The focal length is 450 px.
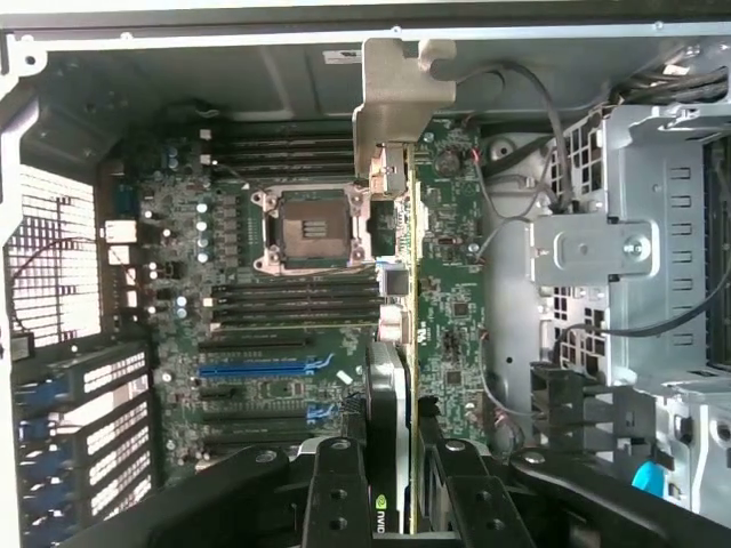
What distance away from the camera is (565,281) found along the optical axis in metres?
0.307

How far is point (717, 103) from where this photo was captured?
0.249m

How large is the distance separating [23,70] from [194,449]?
299mm

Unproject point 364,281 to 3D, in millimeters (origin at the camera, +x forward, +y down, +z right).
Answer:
(380, 1, 1)

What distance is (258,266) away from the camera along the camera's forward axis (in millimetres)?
381

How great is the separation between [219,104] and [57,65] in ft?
0.390

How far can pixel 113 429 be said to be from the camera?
318mm

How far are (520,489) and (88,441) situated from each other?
292 mm

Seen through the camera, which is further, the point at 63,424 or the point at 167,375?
the point at 167,375

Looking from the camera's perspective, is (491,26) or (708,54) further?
(708,54)

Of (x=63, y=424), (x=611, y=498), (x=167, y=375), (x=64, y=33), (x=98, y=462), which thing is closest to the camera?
(x=611, y=498)

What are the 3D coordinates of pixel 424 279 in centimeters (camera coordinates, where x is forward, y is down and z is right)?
(38.6, 0.0, 5.1)

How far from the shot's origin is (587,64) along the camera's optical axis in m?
0.289

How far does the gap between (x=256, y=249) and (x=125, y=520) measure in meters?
0.315

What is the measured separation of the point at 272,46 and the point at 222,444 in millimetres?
309

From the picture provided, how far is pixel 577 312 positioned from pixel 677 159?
5.03 inches

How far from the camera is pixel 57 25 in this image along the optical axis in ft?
0.740

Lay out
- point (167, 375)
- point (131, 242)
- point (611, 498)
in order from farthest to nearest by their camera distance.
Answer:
point (167, 375), point (131, 242), point (611, 498)

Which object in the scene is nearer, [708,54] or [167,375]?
[708,54]

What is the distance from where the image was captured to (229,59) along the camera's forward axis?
0.899 ft

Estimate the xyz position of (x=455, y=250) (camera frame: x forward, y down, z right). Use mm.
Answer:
(383, -25, 77)

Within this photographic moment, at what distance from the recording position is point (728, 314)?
0.983ft

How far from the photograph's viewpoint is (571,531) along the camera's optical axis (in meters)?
0.091
